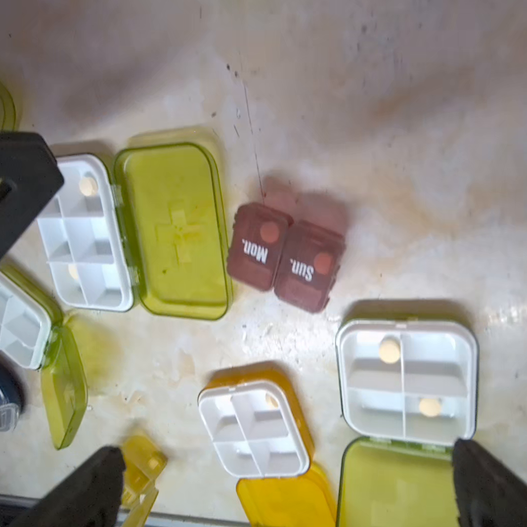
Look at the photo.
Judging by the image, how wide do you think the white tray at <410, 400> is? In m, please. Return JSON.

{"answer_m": 0.068}

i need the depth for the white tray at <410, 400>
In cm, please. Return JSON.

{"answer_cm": 17.9}

